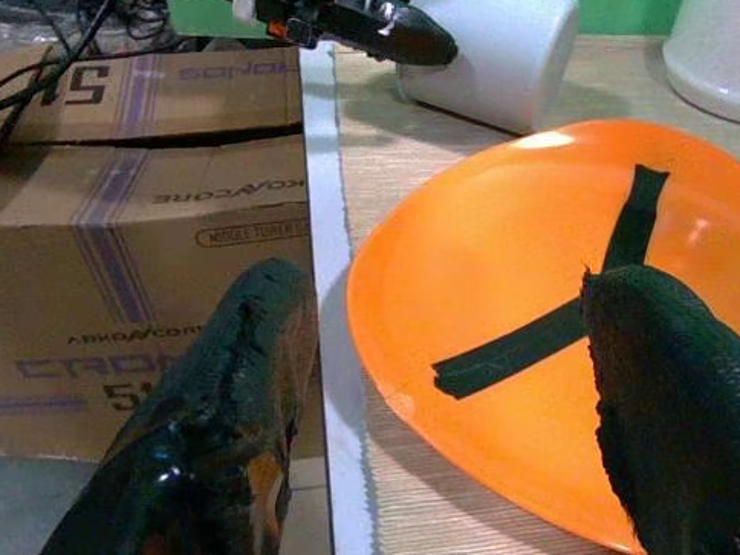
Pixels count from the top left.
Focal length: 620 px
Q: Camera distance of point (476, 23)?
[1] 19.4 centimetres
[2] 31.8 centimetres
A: 2
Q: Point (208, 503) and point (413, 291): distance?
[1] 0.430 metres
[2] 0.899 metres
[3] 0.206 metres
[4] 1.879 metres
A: 3
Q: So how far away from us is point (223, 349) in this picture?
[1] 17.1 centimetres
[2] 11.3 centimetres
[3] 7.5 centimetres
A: 3
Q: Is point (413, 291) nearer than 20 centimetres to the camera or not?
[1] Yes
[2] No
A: 2
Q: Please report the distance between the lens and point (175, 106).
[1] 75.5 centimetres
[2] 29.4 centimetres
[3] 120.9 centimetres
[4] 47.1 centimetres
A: 1
